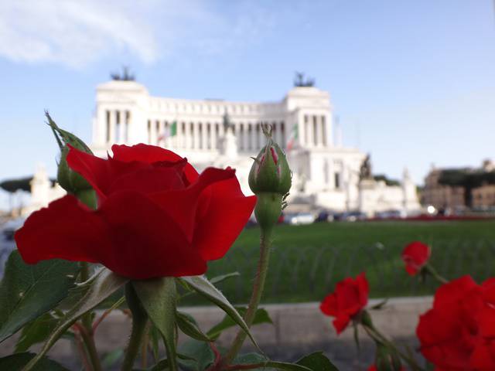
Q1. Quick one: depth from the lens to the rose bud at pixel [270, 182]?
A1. about 10.4 inches

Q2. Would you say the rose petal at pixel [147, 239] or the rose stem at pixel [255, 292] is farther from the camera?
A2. the rose stem

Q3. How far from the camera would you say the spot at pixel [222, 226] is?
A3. about 9.4 inches

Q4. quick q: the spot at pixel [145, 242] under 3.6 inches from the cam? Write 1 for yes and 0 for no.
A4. 0

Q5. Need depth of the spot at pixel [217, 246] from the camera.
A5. about 9.3 inches

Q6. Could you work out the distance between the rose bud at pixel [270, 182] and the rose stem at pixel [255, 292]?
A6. about 1.7 inches

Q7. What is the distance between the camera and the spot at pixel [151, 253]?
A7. about 8.6 inches

